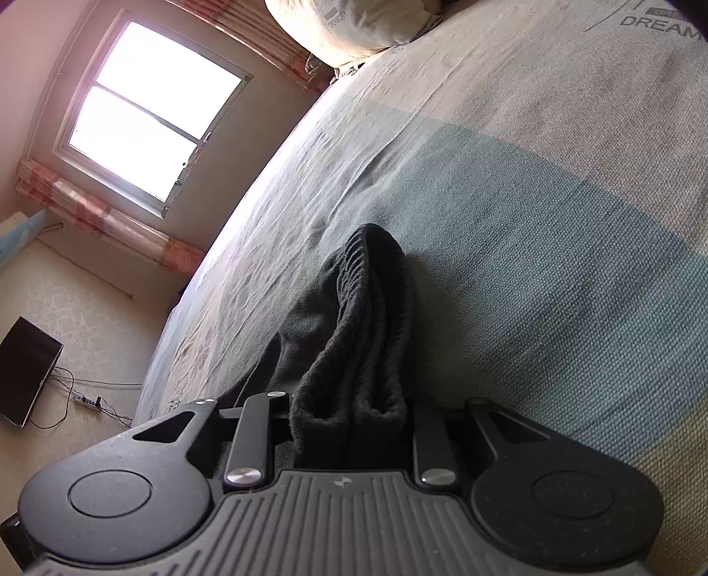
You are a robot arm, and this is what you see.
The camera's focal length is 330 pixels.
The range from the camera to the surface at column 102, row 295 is 7.4 ft.
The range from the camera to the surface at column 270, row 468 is 0.2 ft.
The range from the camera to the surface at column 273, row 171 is 2.9 ft.
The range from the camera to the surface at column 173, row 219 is 8.1 ft.
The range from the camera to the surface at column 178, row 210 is 8.0 ft.
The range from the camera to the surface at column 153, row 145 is 7.1 ft.
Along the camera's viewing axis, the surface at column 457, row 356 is 0.4 ft out.
